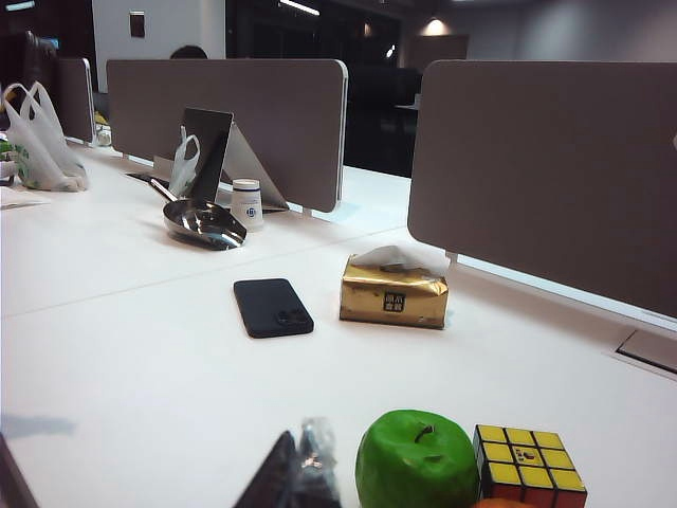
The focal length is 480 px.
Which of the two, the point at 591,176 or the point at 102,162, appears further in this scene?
the point at 102,162

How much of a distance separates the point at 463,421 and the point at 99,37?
3.88 metres

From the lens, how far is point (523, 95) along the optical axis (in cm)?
72.3

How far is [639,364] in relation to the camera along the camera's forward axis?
55.9 centimetres

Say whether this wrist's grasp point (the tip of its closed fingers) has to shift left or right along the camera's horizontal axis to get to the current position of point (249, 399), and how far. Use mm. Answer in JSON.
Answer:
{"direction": "left", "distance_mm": 80}

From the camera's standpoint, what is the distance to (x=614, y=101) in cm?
64.2

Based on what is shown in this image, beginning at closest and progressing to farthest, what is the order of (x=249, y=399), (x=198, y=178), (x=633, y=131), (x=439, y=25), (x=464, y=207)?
1. (x=249, y=399)
2. (x=633, y=131)
3. (x=464, y=207)
4. (x=198, y=178)
5. (x=439, y=25)

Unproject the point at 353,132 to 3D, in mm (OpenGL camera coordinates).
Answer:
(39, 509, -2050)

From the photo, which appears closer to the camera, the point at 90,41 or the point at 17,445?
the point at 17,445

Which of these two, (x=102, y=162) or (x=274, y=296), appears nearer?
(x=274, y=296)

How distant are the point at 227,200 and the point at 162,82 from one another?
51.9 cm

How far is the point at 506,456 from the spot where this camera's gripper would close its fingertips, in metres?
0.26

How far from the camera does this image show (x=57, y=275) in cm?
69.4

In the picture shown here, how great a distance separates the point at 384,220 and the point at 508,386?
0.68m

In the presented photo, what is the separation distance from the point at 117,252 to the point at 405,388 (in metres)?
0.56

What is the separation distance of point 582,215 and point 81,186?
1.14 m

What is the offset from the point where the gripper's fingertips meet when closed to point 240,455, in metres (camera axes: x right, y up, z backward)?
(-0.072, -0.121, -0.281)

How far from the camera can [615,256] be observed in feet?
2.23

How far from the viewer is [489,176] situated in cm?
78.7

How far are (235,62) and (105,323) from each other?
813 mm

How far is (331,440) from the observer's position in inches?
15.76

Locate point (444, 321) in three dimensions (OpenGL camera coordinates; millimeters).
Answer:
(133, -91, -636)

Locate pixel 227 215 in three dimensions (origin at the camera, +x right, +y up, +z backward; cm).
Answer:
(-22.2, 7.0, -91.7)

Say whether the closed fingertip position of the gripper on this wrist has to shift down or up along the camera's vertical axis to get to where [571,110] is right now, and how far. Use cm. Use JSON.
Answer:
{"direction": "up", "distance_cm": 23.6}

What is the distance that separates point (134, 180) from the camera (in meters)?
1.40

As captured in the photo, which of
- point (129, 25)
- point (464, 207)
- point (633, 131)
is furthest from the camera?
point (129, 25)

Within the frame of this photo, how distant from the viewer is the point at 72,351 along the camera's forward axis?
1.658ft
